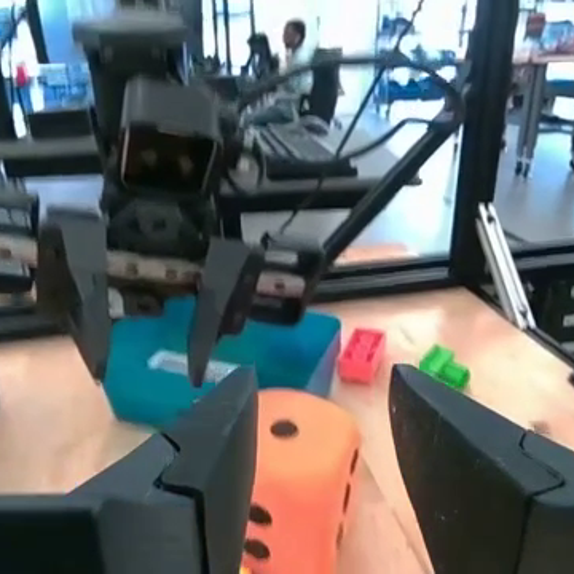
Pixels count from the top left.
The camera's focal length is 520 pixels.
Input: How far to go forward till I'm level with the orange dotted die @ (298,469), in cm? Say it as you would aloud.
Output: twelve centimetres
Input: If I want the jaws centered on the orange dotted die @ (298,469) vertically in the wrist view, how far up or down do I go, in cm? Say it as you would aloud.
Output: twelve centimetres down
